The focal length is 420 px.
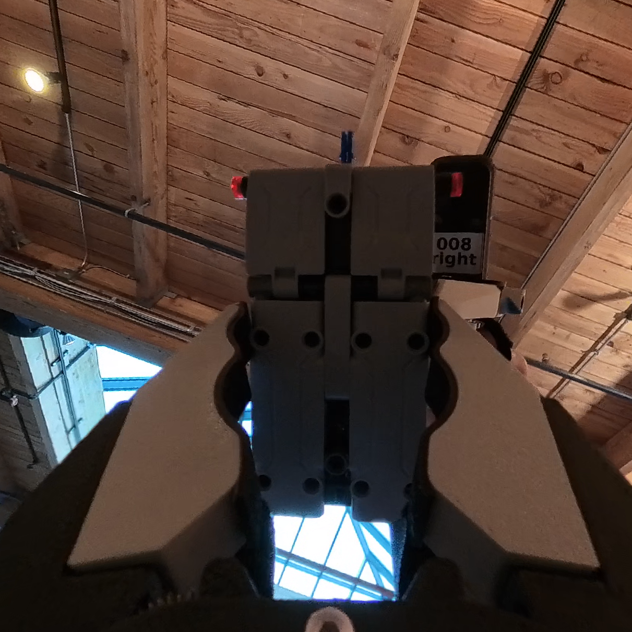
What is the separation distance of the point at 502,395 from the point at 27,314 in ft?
12.306

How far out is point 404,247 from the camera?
125 mm

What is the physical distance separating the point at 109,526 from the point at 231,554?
0.81 inches

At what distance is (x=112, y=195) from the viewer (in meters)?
3.128

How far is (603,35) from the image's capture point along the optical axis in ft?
6.136

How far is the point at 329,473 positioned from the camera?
5.28 inches

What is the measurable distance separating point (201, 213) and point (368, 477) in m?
3.058

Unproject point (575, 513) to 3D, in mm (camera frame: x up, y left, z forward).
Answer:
(-32, -42, 63)

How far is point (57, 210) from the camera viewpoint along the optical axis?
334.2 cm

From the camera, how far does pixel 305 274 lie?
12.8 cm

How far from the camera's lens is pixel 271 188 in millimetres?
128

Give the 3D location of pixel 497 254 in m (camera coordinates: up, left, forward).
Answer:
(0.373, -1.130, 2.553)

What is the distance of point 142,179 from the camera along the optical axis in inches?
104.21

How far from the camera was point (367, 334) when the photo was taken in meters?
0.128

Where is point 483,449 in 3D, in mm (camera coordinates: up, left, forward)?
(-25, -32, 76)
